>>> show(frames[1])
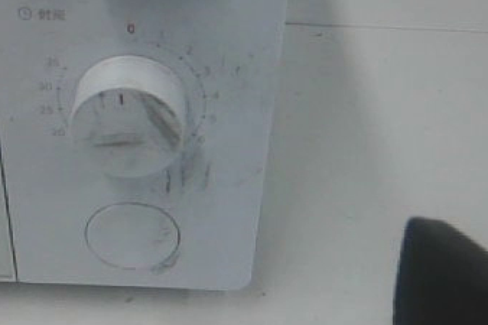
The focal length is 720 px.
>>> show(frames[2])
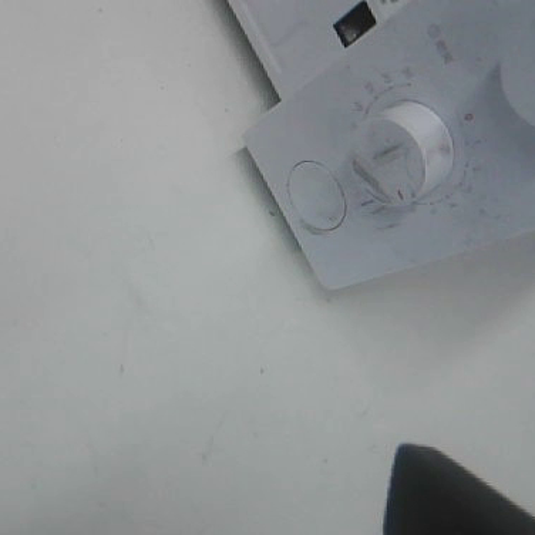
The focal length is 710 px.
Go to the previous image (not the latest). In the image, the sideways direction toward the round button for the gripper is left.
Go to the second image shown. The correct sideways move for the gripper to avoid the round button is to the left.
